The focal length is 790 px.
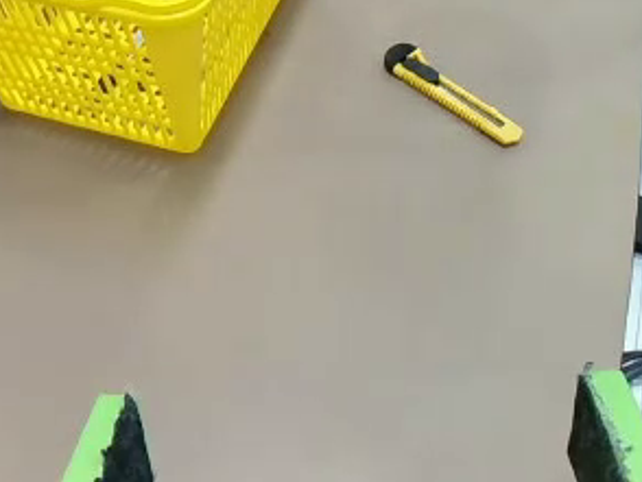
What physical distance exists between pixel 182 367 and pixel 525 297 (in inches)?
9.71

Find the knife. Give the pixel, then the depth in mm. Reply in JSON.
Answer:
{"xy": [455, 97], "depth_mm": 651}

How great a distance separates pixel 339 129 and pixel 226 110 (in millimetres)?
97

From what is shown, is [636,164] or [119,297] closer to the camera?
[119,297]

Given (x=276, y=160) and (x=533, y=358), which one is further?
(x=276, y=160)

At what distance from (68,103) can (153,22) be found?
0.176 m

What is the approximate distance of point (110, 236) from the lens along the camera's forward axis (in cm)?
58.2

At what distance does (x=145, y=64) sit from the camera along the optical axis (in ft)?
1.695

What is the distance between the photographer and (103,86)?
559 mm

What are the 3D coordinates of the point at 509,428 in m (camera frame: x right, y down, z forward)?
(0.124, 0.126, 0.504)

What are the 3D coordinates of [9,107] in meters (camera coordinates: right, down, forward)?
(-0.266, -0.109, 0.632)

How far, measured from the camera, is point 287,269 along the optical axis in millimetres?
570

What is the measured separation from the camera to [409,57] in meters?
0.672

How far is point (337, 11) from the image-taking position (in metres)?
0.724

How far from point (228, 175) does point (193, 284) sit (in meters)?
0.101

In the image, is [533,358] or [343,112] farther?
[343,112]

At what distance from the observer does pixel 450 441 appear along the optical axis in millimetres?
499

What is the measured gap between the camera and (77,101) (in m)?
0.587
